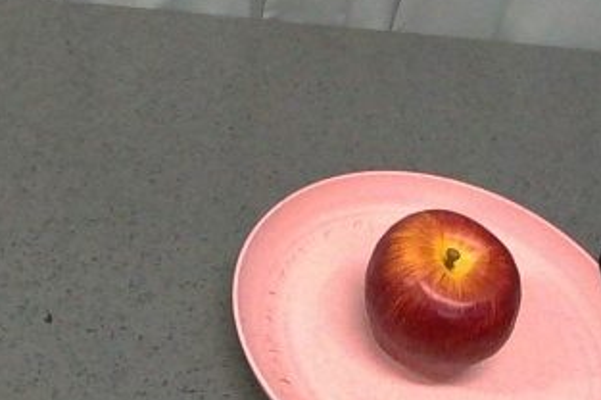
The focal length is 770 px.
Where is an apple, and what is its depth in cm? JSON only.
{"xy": [444, 289], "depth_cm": 38.3}
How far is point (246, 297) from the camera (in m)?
0.434
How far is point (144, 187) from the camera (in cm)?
54.0
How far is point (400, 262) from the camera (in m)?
0.396
